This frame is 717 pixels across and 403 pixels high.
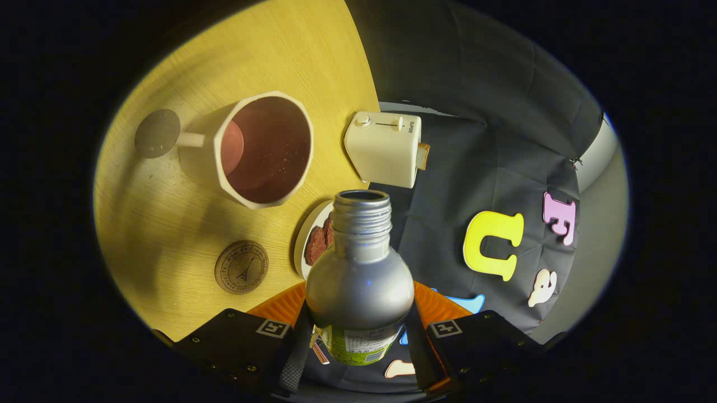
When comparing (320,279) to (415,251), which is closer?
(320,279)

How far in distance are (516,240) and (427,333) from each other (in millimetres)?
828

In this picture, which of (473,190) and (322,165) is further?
(473,190)

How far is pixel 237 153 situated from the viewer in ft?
0.467

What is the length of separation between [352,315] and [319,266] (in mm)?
36

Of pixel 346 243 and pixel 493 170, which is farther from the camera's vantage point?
pixel 493 170

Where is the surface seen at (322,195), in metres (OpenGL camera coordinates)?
(-0.080, 0.031, -0.355)

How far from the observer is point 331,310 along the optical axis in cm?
8.1

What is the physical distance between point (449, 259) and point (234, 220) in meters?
0.683

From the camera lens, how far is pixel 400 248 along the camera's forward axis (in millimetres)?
657

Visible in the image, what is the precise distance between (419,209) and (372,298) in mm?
646

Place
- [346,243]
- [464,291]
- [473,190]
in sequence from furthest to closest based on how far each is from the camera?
[473,190] → [464,291] → [346,243]

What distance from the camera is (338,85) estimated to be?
279mm

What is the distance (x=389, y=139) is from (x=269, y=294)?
388 mm

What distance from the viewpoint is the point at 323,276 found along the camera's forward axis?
0.088 metres

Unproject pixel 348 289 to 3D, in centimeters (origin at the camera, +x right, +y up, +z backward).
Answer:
(-0.7, -4.5, -8.1)

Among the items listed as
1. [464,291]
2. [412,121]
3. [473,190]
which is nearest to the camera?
[412,121]

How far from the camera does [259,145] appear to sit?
0.139m

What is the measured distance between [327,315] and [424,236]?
62.9 cm

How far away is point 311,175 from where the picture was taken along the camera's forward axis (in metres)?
0.301

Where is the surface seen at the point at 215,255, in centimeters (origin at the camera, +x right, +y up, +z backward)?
(-16.4, -6.0, -14.8)

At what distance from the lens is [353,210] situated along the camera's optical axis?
79 mm

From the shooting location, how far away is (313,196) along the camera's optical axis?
0.323 m
